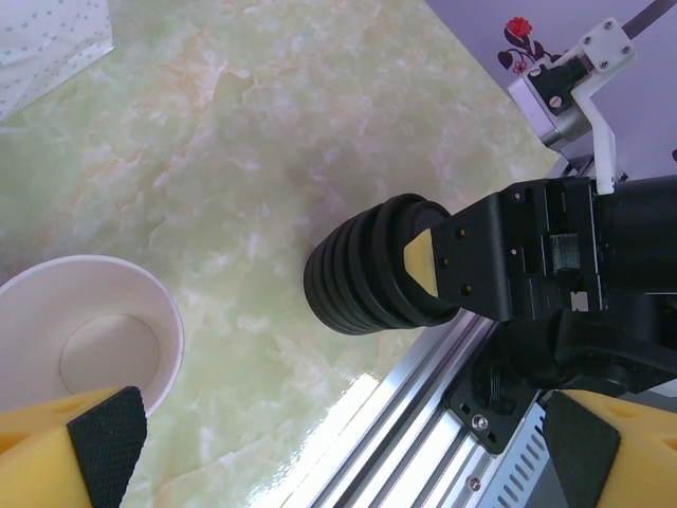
1. Looking at this photo, what's the depth of the point at (385,214)?
a) 5.6 cm b) 2.6 cm c) 12.1 cm d) 26.2 cm
d
2. Say how much deeper the point at (290,141) sits than the point at (208,401).
a) 8.3 cm b) 3.9 cm
a
3. is the point at (473,170) nearer to camera compared to the point at (109,70)
a) No b) Yes
a
